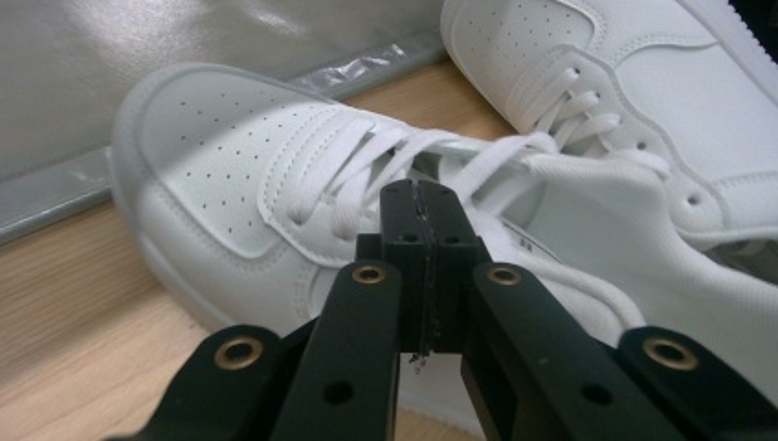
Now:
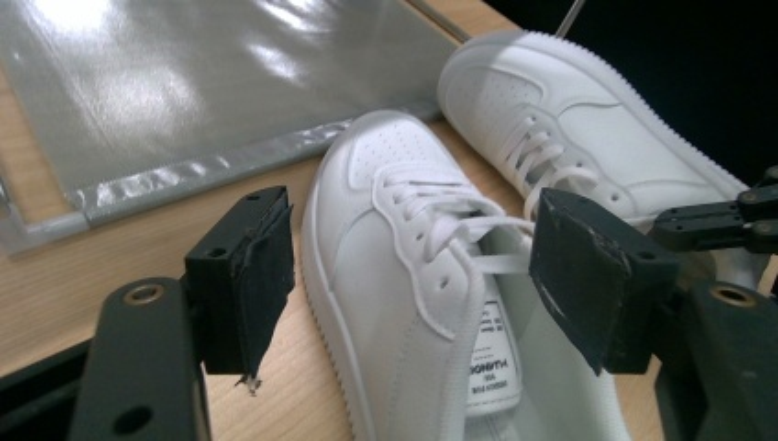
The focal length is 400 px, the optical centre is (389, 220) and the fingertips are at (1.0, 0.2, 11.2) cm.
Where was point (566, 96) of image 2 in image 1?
[630, 34]
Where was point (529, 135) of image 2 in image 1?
[569, 94]
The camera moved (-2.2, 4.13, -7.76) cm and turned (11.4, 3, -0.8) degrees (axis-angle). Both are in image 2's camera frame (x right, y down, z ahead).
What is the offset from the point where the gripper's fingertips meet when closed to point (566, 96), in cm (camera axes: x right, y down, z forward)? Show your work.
Match in image 1: (630, 34)
Lens distortion: small
Corrected for the turn = (630, 34) rotated by (-11.4, -3, 0.8) degrees = (590, 130)
Parallax in y = 130 - 96 = 34 px
Pixels from centre = 130 - 220 = -90 px
Depth = (focal length * move down - pixels from centre * move ahead) / parallax = (400 * 4.13 - (-90) * (-7.76)) / 34 = (1652 - 698.4) / 34 = 953.6 / 34 = 28.0 cm
Right of the camera: about 12.5 cm
Down from the camera: about -8.8 cm
Offset = (right, down, depth) - fingertips = (12.5, -8.8, 28.0) - (1.0, 0.2, 11.2) = (11.5, -9.0, 16.8) cm
Would closing now pinch that exact spot? no
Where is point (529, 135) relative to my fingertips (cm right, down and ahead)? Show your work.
Match in image 1: (569, 94)
Lens distortion: small
Corrected for the turn = (569, 94) rotated by (-11.4, -3, 0.8) degrees = (539, 181)
Parallax in y = 181 - 135 = 46 px
Pixels from centre = 181 - 220 = -39 px
Depth = (focal length * move down - pixels from centre * move ahead) / parallax = (400 * 4.13 - (-39) * (-7.76)) / 46 = (1652 - 302.64) / 46 = 1349.36 / 46 = 29.3 cm
Right of the camera = (x - centre x) * depth / focal length = (529 - 389) * 29.3 / 400 = 10.3 cm
Down from the camera = (y - centre y) * depth / focal length = (135 - 220) * 29.3 / 400 = -6.2 cm
Offset = (right, down, depth) - fingertips = (10.3, -6.2, 29.3) - (1.0, 0.2, 11.2) = (9.3, -6.4, 18.1) cm
Would closing now pinch that exact spot? no
